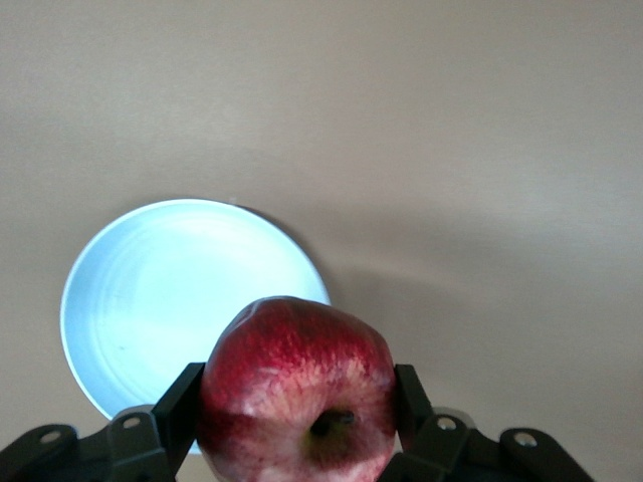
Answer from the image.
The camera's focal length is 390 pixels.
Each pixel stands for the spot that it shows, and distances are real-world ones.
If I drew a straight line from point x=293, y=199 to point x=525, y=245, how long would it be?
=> 7.4 in.
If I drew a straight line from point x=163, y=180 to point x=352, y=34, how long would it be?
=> 6.9 in.
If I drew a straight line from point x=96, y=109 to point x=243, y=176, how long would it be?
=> 4.6 in.
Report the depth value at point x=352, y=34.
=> 11.0 in.
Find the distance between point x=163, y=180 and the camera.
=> 11.5 in.
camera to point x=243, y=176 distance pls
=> 11.5 in.
